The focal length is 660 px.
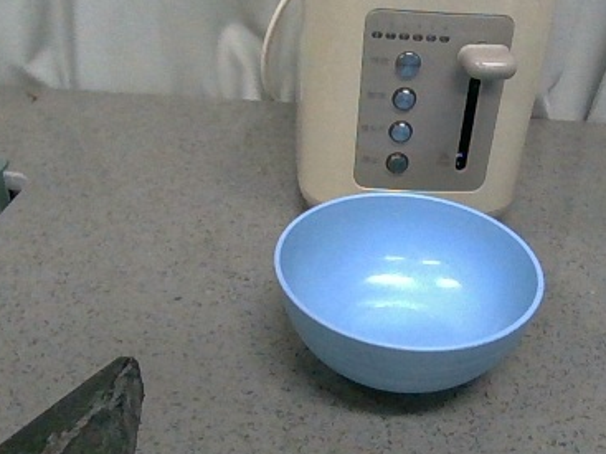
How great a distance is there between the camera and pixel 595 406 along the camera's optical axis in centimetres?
33.1

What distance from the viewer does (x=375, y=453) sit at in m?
0.303

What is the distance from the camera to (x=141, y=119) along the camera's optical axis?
648mm

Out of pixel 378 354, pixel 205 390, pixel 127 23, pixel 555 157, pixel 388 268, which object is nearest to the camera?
pixel 378 354

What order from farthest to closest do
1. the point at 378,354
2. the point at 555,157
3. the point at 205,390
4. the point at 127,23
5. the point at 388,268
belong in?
the point at 127,23 > the point at 555,157 > the point at 388,268 > the point at 205,390 > the point at 378,354

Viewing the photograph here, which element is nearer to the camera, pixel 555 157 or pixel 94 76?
pixel 555 157

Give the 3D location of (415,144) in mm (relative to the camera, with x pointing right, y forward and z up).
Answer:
(72, 419, 52)

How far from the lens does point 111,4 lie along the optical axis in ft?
2.186

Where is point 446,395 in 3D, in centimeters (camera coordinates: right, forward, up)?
(7.5, 33.6, -8.8)

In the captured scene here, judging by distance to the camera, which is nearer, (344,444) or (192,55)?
(344,444)

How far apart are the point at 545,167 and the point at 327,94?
27.0 centimetres

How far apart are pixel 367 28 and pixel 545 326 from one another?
0.677 feet

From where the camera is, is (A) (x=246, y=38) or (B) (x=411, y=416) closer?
(B) (x=411, y=416)

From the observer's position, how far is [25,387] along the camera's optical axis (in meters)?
0.339

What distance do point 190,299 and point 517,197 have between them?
0.938ft

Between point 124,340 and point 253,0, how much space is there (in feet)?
1.356

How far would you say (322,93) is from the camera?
41.8 centimetres

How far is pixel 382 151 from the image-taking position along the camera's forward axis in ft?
1.386

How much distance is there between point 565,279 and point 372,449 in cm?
20.6

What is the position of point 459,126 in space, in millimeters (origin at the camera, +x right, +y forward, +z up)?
(99, 414, 63)

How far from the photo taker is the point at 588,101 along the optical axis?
679 millimetres

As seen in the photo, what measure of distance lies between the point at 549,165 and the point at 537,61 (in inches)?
7.99

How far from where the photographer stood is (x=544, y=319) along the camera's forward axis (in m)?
0.395
